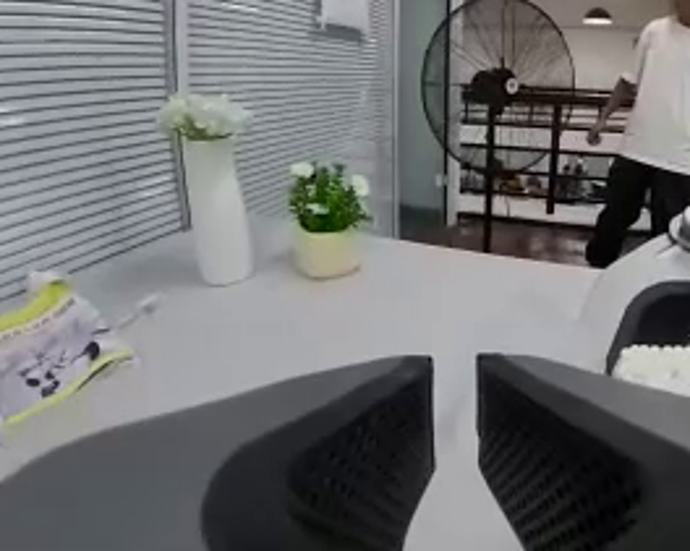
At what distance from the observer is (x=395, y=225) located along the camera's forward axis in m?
2.050

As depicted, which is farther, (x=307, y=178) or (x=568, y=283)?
(x=307, y=178)

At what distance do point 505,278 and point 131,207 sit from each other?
2.534 ft

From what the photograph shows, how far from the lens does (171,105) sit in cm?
55.2

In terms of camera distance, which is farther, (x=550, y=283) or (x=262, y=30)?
(x=262, y=30)

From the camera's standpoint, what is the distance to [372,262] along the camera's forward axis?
0.740m

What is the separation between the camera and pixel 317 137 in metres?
1.333

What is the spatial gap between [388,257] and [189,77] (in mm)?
629

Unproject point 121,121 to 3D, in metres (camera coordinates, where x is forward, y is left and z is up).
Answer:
(0.765, 0.478, 0.286)

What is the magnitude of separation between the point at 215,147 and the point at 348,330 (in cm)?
33.9

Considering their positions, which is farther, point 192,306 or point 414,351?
point 192,306

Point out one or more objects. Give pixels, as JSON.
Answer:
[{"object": "person", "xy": [678, 113]}, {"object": "container", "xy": [678, 369]}]

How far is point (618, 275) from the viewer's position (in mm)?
156

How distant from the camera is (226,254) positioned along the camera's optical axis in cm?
67.6

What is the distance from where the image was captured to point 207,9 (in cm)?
82.8

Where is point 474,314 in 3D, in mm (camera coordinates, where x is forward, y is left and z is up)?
(551, -179, -61)

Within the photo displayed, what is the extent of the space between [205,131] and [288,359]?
33.9cm

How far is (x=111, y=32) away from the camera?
0.673 meters
